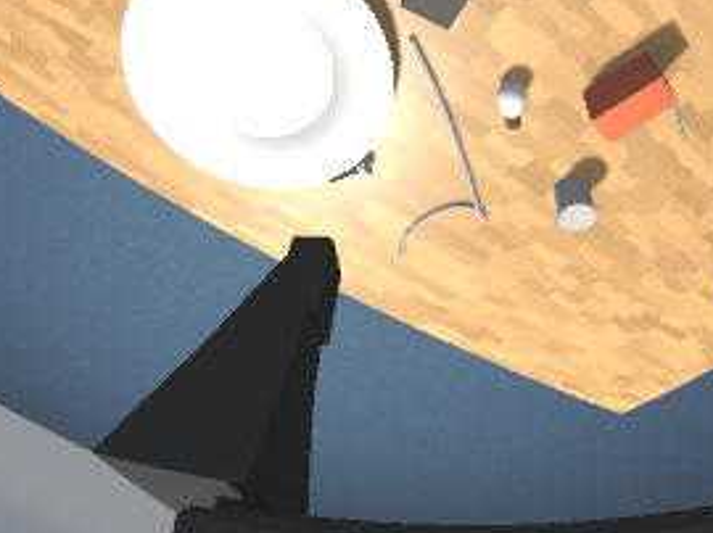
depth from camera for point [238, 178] About 55.0 centimetres.
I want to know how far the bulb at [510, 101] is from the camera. About 42.5 centimetres.
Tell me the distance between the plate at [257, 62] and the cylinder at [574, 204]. About 31.6 centimetres.
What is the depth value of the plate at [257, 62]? About 45.7 centimetres.
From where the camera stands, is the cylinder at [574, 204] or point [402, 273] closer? The cylinder at [574, 204].
